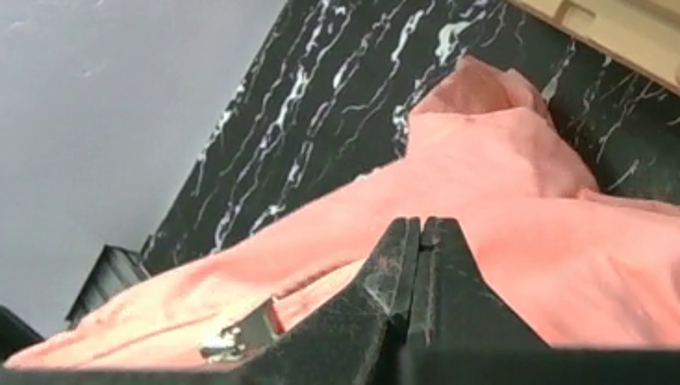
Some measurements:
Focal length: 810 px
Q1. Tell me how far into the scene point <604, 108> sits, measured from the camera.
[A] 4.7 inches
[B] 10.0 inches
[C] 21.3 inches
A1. [C]

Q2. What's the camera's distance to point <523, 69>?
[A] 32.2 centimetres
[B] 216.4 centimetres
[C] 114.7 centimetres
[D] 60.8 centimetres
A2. [D]

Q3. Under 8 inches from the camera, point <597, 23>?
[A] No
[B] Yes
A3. [A]

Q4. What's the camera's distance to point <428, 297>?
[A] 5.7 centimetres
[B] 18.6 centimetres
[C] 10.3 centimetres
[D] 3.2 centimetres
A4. [C]

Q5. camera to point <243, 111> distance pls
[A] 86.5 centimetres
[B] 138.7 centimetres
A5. [A]

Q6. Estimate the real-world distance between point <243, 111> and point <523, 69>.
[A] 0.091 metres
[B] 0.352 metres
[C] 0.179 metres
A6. [B]

